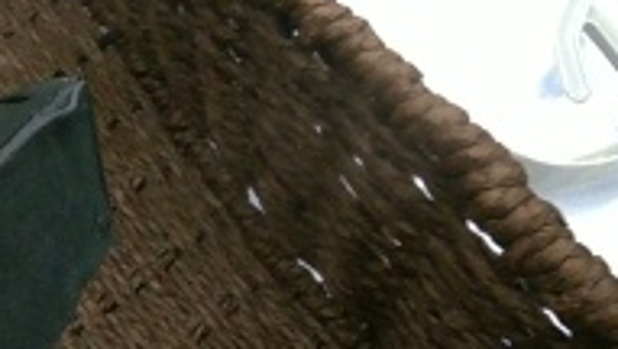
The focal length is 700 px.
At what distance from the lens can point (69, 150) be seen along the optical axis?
92 mm

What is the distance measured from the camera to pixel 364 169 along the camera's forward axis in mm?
137

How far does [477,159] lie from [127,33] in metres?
0.155

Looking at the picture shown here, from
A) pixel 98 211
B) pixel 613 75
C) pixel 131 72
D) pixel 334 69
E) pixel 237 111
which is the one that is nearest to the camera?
pixel 98 211

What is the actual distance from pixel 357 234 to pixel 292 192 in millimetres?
28

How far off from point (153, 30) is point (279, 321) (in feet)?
0.302

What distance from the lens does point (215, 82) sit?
0.180m

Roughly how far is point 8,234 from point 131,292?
0.447 feet

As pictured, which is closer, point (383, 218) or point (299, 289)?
point (383, 218)

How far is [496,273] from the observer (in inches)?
4.53

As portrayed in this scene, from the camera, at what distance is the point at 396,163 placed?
125mm

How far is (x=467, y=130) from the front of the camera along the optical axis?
109mm

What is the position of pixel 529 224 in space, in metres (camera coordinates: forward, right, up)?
(0.105, 0.033, -0.008)

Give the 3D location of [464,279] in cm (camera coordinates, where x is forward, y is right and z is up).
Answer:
(12.6, 2.8, -1.9)

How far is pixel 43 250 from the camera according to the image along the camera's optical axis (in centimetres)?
8.6

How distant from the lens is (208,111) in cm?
20.1

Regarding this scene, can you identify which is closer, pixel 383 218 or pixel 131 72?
pixel 383 218
